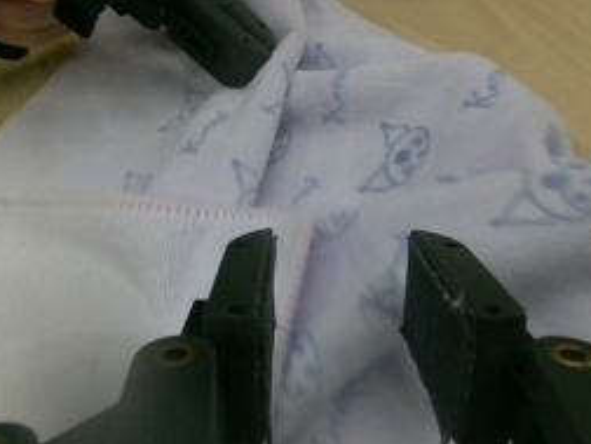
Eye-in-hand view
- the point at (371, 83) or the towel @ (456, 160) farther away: the point at (371, 83)
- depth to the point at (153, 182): 21.8 cm
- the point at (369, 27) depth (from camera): 24.7 cm
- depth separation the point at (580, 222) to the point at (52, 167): 9.6 cm
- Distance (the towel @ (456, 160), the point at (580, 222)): 5.5 cm
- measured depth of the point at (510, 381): 7.5 cm
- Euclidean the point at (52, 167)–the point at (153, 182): 5.3 cm
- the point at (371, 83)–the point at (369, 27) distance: 4.6 cm
